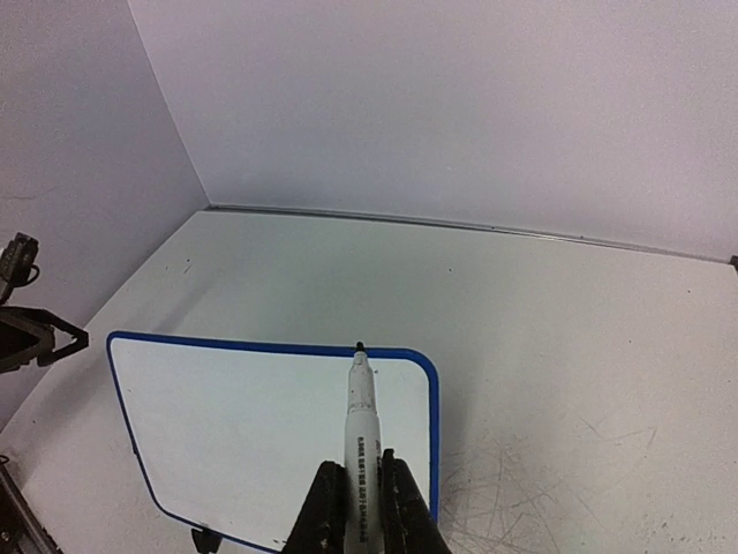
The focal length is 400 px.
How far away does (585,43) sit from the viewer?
15.23 inches

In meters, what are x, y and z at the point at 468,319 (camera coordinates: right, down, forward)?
(0.138, 0.052, 0.496)

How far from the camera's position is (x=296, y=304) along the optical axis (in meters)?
0.584

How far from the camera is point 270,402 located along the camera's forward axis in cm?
26.5

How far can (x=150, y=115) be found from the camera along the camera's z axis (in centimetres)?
74.8

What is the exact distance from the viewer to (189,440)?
30.0 cm

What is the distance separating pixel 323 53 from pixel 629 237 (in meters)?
0.568

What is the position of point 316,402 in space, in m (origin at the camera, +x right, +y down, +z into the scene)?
(-0.029, 0.082, 0.253)

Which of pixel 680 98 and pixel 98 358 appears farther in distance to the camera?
pixel 98 358

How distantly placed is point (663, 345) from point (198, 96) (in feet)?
2.992

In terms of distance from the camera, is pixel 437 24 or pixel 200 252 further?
pixel 200 252

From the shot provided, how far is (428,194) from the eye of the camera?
668 millimetres

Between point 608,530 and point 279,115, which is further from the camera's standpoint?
point 279,115

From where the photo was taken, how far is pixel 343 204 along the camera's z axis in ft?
2.528

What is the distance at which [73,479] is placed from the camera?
40.4 centimetres

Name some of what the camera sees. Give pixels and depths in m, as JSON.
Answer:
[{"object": "white marker", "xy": [360, 420], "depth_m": 0.105}]

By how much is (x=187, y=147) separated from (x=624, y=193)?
0.895 meters

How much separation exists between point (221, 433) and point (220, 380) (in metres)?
0.049
